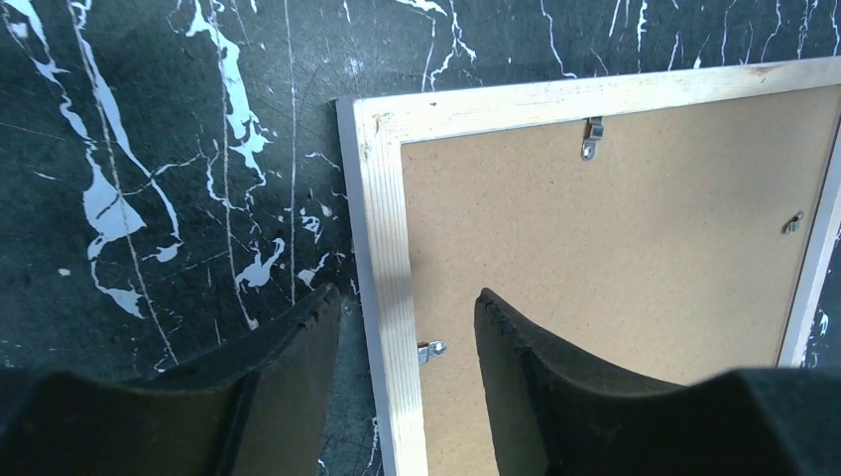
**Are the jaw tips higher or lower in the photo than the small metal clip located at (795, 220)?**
The jaw tips are lower in the photo.

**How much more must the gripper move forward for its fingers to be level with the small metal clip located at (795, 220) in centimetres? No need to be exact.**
About 11 cm along the axis.

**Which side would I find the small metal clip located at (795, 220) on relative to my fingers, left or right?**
I'd say right.

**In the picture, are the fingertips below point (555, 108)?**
Yes.

